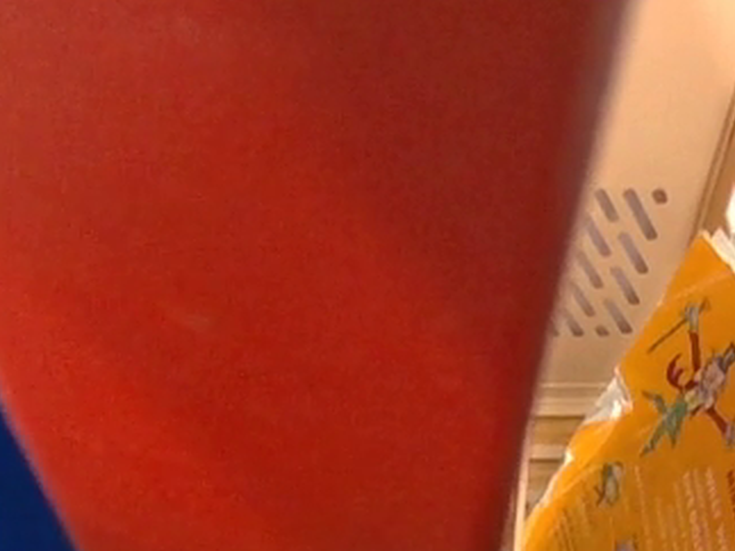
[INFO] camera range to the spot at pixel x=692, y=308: 27 cm
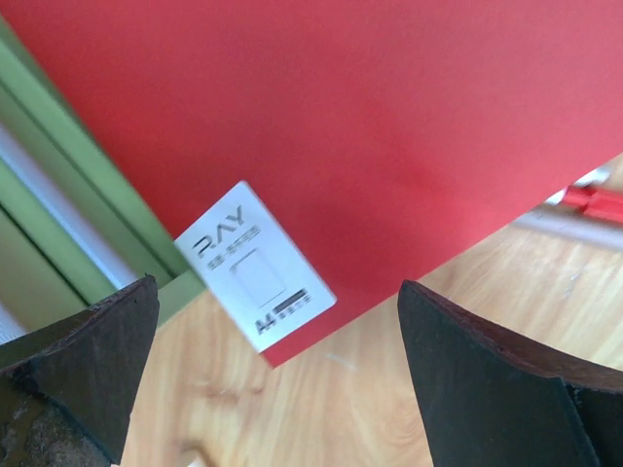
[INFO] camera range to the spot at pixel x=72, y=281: 19 cm
